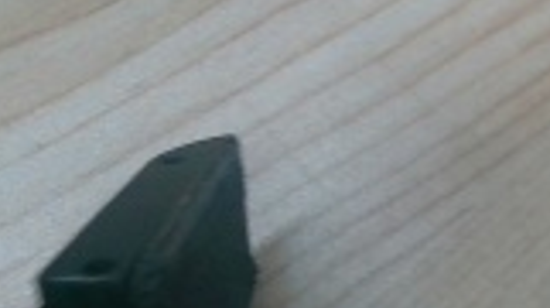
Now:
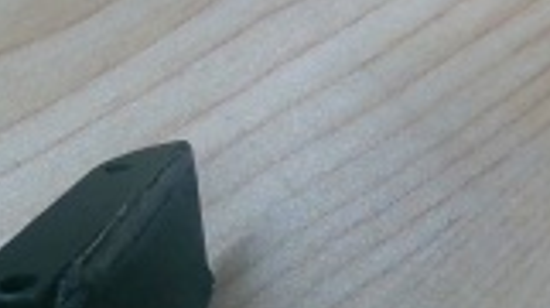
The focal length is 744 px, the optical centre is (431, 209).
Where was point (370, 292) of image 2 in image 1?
[383, 277]
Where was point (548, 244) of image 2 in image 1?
out of view
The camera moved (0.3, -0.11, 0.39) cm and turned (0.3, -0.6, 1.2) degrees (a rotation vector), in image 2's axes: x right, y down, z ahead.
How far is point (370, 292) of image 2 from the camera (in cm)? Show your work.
Same point in image 1: (383, 277)
Lens distortion: small
With the camera's turn undone = (383, 277) rotated by (-0.3, 0.6, -1.2) degrees = (392, 282)
Shift in x = 392 - 370 = 22 px
Pixels from centre = 392 - 431 = -39 px
Depth = (focal length * move right - pixels from centre * move ahead) / shift = (744 * 0.3 - (-39) * 0.39) / 22 = (223.2 - (-15.21)) / 22 = 238.41 / 22 = 10.8 cm
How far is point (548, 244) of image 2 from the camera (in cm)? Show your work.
Same point in image 1: out of view, so can't triangulate
Estimated depth ≈ 11.2 cm
